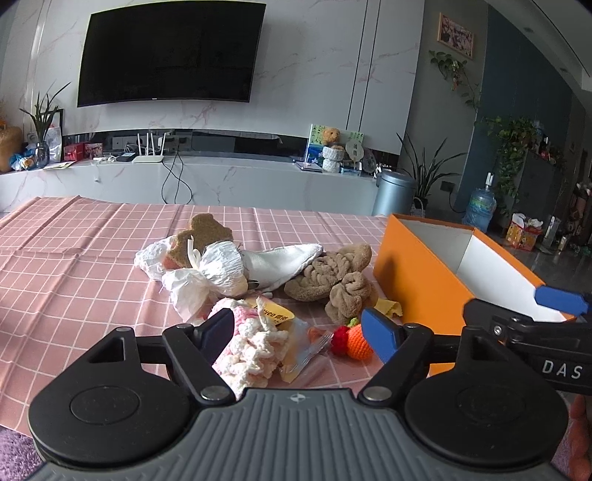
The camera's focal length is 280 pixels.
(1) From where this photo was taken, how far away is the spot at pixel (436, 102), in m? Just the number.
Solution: 1.764
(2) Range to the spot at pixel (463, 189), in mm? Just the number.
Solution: 2180
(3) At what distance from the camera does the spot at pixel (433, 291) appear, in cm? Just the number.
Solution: 30.2
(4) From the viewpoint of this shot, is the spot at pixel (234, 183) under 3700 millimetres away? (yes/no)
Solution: Yes.
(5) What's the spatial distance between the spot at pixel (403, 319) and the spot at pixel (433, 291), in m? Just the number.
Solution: 0.075
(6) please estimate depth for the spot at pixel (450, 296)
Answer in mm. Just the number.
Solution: 269
